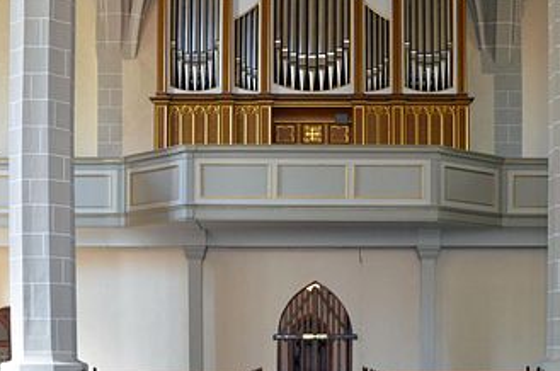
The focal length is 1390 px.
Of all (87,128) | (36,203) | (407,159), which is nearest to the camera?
(36,203)

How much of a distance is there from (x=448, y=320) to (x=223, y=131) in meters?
4.64

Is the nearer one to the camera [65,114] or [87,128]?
[65,114]

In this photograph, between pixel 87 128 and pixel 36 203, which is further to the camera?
pixel 87 128

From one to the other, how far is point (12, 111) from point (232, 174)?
12.9ft

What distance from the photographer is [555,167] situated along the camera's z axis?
17.0m

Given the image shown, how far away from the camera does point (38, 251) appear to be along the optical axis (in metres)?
16.7

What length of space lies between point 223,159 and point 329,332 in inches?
151

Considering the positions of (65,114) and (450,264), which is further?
(450,264)

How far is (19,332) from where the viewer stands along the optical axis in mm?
16656

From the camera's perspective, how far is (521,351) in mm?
22077

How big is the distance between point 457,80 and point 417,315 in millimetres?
3758

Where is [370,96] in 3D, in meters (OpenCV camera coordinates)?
(1.37, -1.36, 21.09)

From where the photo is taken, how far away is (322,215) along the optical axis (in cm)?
1979

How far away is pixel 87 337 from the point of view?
73.2 ft

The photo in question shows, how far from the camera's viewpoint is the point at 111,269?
73.1 ft

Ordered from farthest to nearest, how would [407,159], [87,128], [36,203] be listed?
[87,128] → [407,159] → [36,203]

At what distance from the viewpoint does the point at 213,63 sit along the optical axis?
21148 mm

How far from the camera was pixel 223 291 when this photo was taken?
865 inches

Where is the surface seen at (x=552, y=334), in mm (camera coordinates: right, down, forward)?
(3333, 1823, 16972)

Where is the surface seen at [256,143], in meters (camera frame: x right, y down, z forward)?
(-0.35, -0.62, 20.73)

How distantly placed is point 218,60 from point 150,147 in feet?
12.3

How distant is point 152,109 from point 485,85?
231 inches
